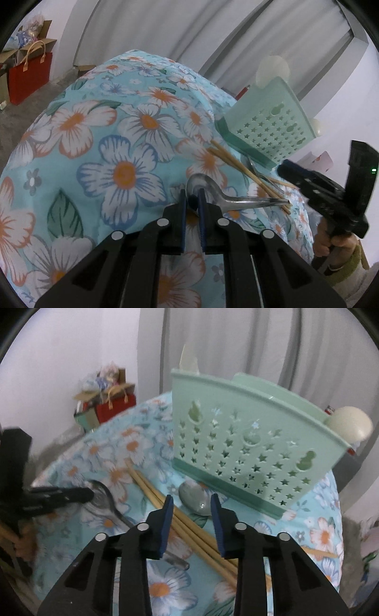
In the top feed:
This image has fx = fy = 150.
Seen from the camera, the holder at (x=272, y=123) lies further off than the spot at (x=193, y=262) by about 12.3 cm.
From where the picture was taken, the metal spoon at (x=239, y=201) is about 14.7 cm away.
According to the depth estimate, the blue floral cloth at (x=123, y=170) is 9.6 cm from the camera.
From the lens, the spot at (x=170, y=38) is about 80.3 cm away.
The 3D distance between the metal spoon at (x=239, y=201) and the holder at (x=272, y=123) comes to 14.8 cm.
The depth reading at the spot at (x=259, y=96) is 18.6 cm.
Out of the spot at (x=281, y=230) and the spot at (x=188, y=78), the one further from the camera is the spot at (x=188, y=78).
